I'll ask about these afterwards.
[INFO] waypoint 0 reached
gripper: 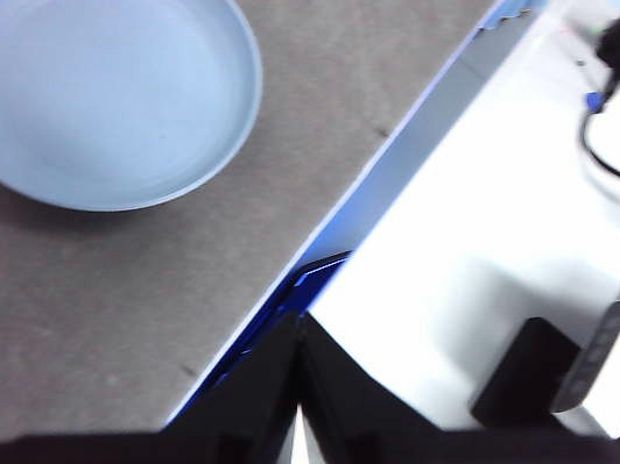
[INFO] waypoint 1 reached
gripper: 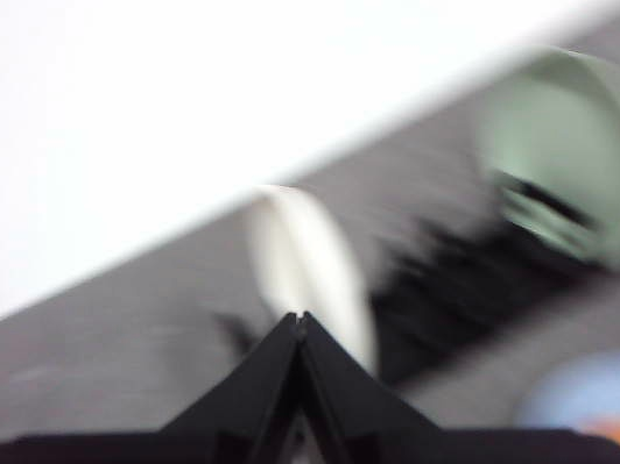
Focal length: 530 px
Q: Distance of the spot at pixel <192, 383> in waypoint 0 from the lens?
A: 33 cm
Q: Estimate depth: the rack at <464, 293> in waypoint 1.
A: 54 cm
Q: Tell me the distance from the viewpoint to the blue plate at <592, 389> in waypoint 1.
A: 44 cm
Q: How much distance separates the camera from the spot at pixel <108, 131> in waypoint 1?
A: 71 cm
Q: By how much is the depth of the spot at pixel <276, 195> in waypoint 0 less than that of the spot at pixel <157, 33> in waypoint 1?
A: 30 cm
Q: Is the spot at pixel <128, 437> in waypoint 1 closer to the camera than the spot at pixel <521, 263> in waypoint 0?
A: Yes
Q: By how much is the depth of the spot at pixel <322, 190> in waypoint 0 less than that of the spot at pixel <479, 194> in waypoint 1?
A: 30 cm
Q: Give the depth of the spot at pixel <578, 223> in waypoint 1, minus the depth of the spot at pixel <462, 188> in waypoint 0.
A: 12 cm
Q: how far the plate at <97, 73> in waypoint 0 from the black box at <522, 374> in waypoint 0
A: 36 cm
